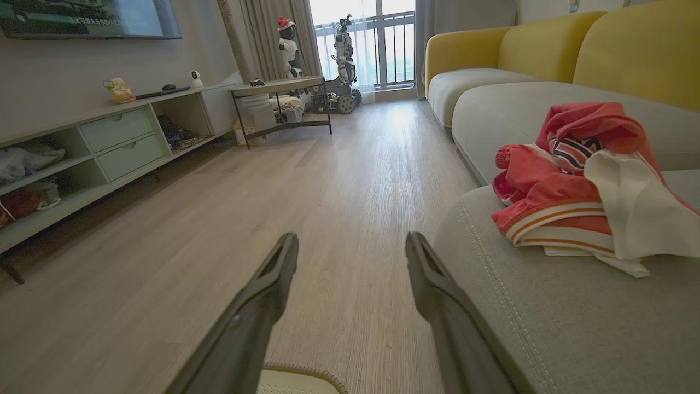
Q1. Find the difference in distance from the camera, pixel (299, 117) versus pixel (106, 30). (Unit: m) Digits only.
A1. 1.20

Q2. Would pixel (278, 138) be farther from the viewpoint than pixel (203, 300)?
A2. Yes.

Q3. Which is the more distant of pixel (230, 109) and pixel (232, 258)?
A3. pixel (230, 109)

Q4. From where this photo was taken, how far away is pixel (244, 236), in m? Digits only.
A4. 1.10

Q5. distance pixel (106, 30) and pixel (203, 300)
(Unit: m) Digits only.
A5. 2.10

